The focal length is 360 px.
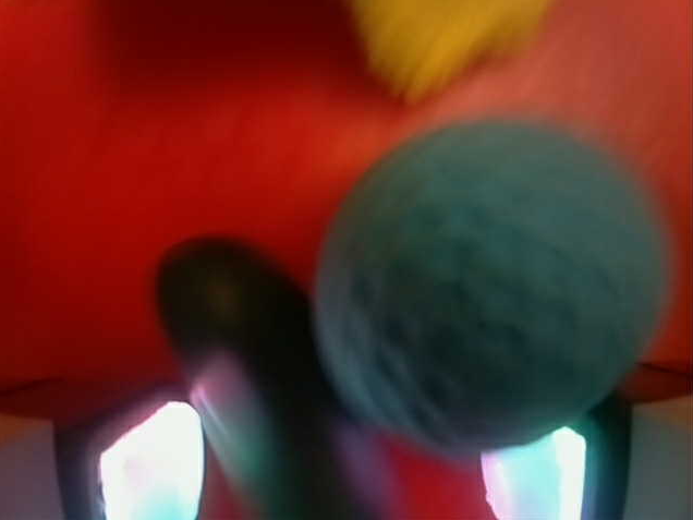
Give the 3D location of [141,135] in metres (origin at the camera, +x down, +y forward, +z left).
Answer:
(-0.022, 0.061, 0.036)

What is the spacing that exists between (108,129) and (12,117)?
0.023 metres

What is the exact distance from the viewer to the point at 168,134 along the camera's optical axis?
0.061 metres

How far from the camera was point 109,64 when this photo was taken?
0.059 meters

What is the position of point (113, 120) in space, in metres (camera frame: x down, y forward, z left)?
(-0.025, 0.061, 0.042)

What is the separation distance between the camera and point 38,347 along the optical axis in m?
0.068

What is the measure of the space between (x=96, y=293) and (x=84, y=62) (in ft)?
0.142

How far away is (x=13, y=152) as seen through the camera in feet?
0.206

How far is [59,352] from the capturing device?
0.223 feet

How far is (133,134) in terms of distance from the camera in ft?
0.200

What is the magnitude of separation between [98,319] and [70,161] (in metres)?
0.031

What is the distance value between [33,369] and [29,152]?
45 millimetres

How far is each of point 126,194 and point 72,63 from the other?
0.027 metres

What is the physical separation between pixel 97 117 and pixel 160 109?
1.3cm

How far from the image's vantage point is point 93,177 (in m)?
0.063

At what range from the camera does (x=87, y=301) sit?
0.217ft

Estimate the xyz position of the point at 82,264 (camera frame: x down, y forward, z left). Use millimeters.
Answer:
(1, 65, 51)

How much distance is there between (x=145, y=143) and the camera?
0.200 feet
